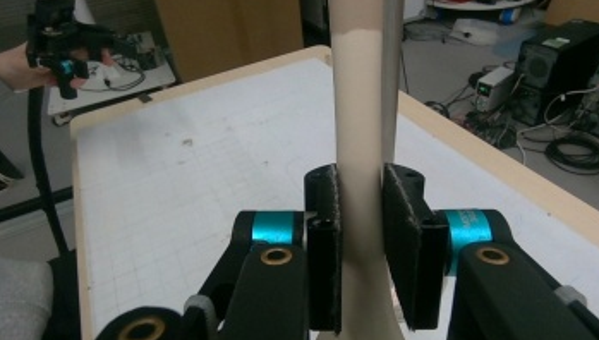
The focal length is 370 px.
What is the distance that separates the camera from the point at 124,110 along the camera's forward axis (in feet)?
2.486

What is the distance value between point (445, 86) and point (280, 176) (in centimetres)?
174.4

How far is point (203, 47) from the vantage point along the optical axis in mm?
2081

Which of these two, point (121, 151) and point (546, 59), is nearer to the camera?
point (121, 151)

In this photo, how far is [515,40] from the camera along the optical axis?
236.0cm

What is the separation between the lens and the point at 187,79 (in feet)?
7.093

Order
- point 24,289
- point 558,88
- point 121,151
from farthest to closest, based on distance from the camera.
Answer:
point 558,88, point 121,151, point 24,289

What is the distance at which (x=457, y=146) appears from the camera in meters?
0.531

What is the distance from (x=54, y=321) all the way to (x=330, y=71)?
2.051 feet

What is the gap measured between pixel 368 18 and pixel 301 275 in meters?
0.064

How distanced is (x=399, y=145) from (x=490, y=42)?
2.271 m

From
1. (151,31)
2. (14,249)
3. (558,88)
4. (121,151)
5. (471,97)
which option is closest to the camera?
(121,151)

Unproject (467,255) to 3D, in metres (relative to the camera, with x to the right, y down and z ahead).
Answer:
(0.031, 0.016, 0.066)

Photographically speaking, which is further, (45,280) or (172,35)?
(172,35)

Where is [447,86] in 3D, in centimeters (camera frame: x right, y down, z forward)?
(80.7, -45.4, 200.1)

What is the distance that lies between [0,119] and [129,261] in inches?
94.78

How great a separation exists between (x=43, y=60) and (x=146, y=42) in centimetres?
206.5

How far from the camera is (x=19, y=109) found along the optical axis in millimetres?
2358

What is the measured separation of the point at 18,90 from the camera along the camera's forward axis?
23.53 inches

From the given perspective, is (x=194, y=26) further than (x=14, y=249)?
Yes

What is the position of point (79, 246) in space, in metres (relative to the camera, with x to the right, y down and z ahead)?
(-0.277, 0.097, 0.482)

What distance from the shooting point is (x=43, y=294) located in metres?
0.460

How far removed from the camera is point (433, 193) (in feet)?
1.517
